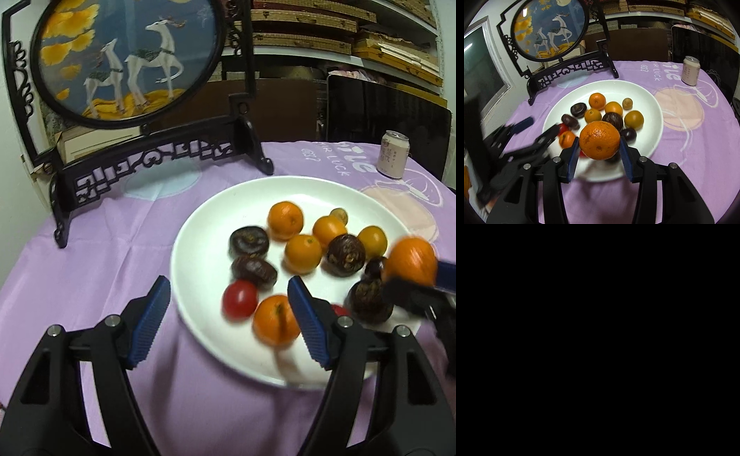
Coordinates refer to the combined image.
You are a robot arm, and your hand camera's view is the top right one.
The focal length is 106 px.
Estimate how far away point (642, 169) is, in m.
0.067
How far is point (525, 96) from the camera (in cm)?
107.4
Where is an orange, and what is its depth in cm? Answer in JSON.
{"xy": [599, 142], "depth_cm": 10.1}
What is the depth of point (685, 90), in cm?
24.5
